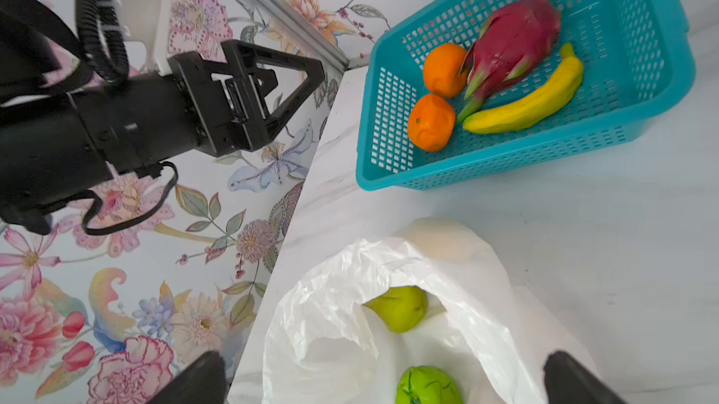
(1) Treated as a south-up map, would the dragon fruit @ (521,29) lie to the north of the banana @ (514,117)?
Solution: no
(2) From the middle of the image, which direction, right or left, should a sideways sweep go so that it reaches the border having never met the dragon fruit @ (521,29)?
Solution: left
